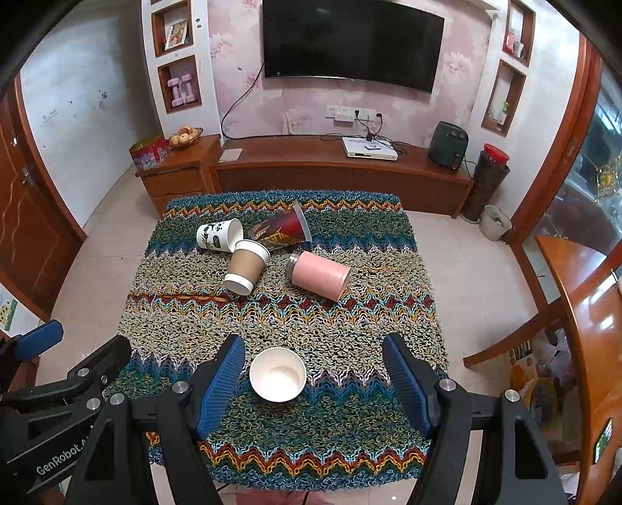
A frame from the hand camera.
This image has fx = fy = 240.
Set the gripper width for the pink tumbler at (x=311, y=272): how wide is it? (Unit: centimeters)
I'd put it at 6.1 centimeters.
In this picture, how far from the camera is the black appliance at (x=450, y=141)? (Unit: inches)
I'd say 47.2 inches.
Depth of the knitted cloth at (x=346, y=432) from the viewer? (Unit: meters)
Looks like 0.309 meters.
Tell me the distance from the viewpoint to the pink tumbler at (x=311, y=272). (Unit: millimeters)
406 millimeters or so.
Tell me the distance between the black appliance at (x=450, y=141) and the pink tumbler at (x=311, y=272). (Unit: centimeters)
It's about 146.8 centimeters.
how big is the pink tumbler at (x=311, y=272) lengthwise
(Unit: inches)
Best guess, 4.3 inches.
